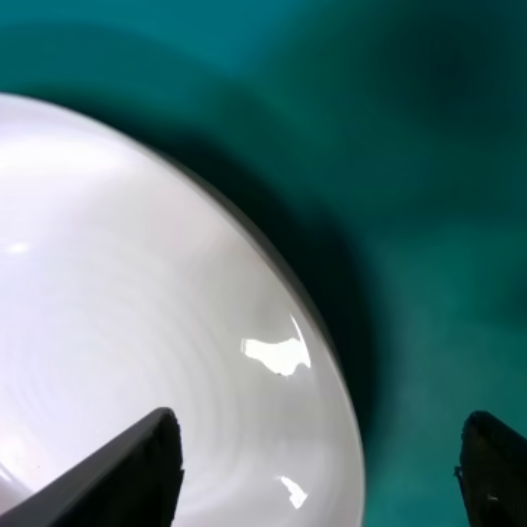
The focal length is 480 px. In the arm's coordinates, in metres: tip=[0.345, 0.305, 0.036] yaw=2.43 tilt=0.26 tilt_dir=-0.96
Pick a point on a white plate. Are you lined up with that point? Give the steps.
White plate: at (75, 293)
Spot straight below the gripper: (356, 337)
Error right in the image: about -0.092 m
Error up in the image: about 0.003 m
Image right, in the arm's axes = (cos(yaw), sin(yaw)) = (cos(2.43), sin(2.43)) = (-0.757, 0.653)
Image up, in the arm's axes = (-sin(yaw), cos(yaw)) = (-0.653, -0.757)
Move = error right * image right + error up * image up = -0.092 * (-0.757, 0.653) + 0.003 * (-0.653, -0.757) = (0.068, -0.062) m
New position = tip + move = (0.345, 0.305) + (0.068, -0.062) = (0.413, 0.243) m
Length of the move = sqrt(0.068^2 + (-0.062)^2) = 0.092 m
Lined up (within 0.02 m)? 0.092 >= 0.02, so no
